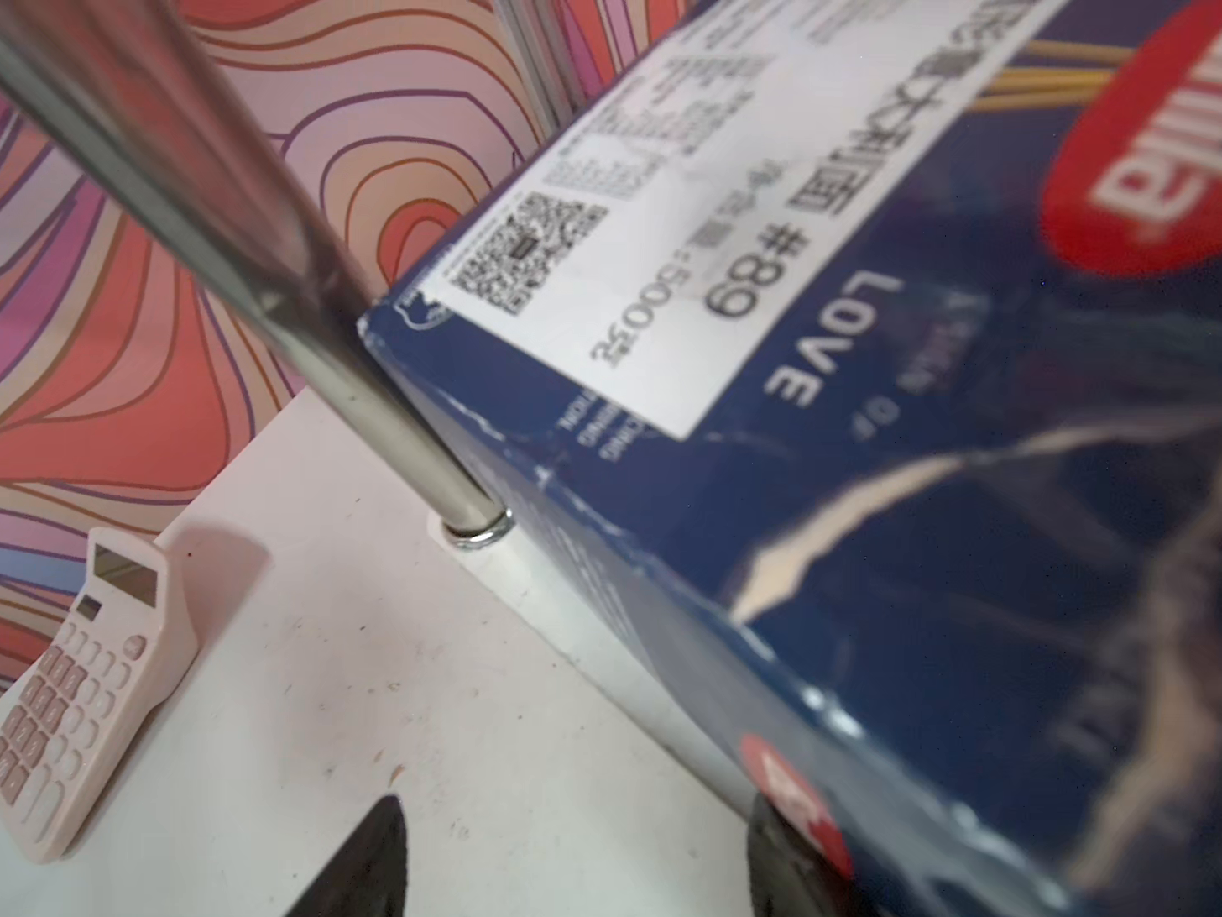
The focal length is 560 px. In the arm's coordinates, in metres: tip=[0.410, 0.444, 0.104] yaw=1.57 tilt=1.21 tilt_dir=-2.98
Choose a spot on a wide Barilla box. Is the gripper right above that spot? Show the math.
Wide Barilla box: pixel (905, 348)
Spot straight below the gripper: (701, 906)
Error right in the image: about 0.062 m
Error up in the image: about 0.036 m
Image right, in the arm's axes = (cos(yaw), sin(yaw)) = (cos(1.57), sin(1.57)) = (0.001, 1.000)
Image up, in the arm's axes = (-sin(yaw), cos(yaw)) = (-1.000, 0.001)
Move = error right * image right + error up * image up = 0.062 * (0.001, 1.000) + 0.036 * (-1.000, 0.001) = (-0.036, 0.062) m
Target = tip + move = (0.410, 0.444) + (-0.036, 0.062) = (0.374, 0.506) m
Distance to move = sqrt((-0.036)^2 + 0.062^2) = 0.072 m
Lined up (within 0.02 m)? 0.072 >= 0.02, so no
